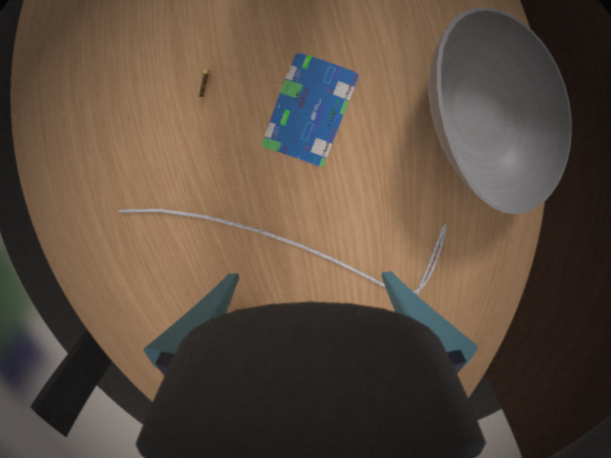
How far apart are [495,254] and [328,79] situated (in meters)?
0.260

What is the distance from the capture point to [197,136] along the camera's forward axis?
0.592 feet

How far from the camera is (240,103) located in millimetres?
170

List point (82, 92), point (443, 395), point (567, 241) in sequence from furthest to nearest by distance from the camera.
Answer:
1. point (567, 241)
2. point (82, 92)
3. point (443, 395)

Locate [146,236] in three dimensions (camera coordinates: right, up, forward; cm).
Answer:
(-17.7, -0.8, 22.0)

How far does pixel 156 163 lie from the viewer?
0.621ft

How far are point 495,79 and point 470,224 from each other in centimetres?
15.2

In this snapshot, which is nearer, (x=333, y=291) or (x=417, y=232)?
(x=417, y=232)

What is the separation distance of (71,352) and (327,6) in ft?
7.928

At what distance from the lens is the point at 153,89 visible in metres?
0.161

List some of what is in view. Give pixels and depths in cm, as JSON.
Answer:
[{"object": "bolt", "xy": [204, 82], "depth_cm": 15.7}, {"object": "bowl", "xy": [500, 109], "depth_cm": 15.1}, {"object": "card", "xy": [309, 109], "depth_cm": 17.1}]

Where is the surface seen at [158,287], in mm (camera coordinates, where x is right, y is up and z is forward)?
(-182, -71, 246)

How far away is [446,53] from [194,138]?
0.224m

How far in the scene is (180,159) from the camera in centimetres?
18.8

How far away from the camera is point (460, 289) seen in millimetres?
233

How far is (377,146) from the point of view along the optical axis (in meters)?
0.180

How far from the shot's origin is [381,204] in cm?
19.9

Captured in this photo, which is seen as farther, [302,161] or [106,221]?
[106,221]
